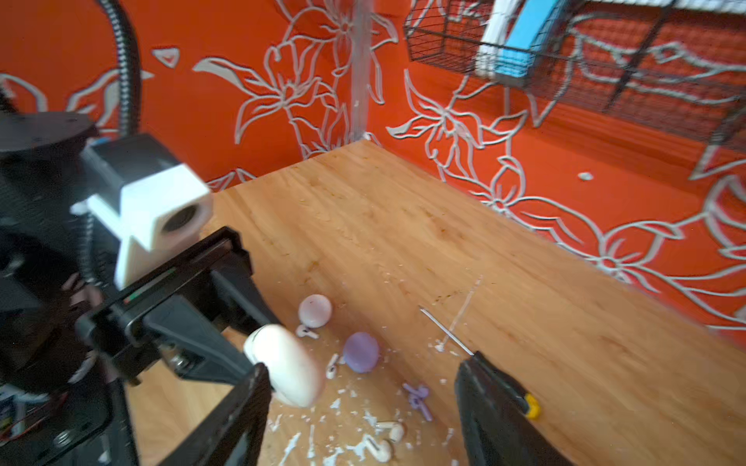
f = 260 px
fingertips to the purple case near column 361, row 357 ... 11.0 in.
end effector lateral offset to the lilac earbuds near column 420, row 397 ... 2.9 in to the right.
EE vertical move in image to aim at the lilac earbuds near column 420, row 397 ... Down.
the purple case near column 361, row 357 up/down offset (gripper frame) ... 8.6 in down.
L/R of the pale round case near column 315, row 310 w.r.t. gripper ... Left.
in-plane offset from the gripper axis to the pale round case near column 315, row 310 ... 2.8 in to the left and 7.8 in down.
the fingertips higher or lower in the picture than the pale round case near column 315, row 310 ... Lower.
